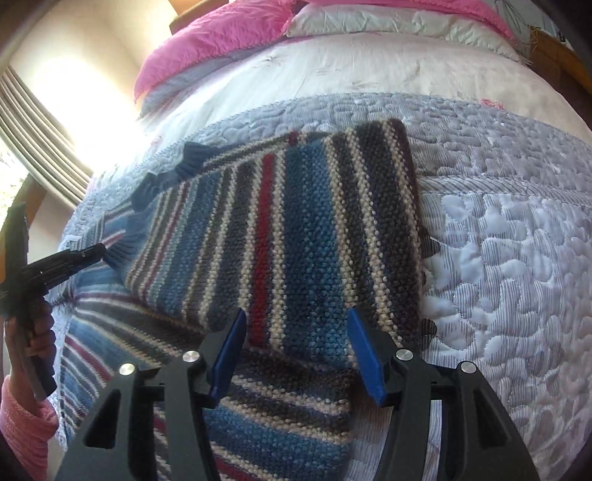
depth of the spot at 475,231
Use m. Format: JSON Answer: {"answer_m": 0.118}
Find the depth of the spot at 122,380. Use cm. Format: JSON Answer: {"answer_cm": 5.0}
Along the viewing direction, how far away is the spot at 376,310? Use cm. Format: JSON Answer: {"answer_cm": 11.1}
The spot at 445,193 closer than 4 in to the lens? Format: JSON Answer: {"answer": false}
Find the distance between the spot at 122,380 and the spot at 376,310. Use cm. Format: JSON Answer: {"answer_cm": 11.8}
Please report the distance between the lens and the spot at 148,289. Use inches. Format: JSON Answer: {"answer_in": 6.8}
